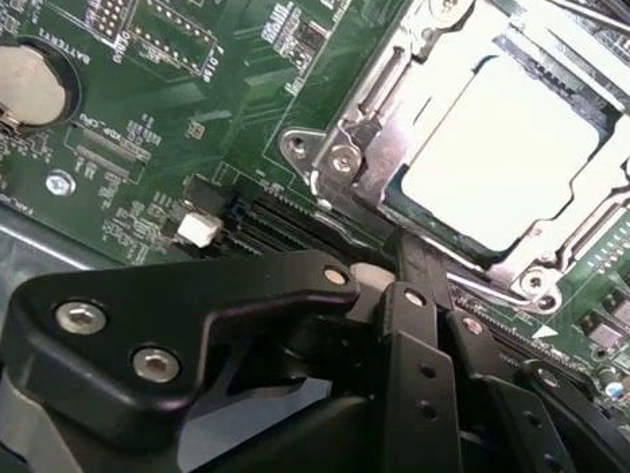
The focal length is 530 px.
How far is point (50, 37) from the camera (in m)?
0.135
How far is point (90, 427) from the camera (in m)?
0.068
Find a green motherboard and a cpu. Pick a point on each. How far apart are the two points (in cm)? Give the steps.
Green motherboard: pixel (197, 117), depth ≈ 14.6 cm
Cpu: pixel (504, 146), depth ≈ 14.3 cm
Offset in the image plane ≈ 8.4 cm
Depth offset = 14.6 - 14.3 = 0.3 cm
Total distance = √(offset in the image plane² + depth offset²) = √(8.4² + 0.3²) = 8.4 cm
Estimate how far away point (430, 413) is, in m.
0.084
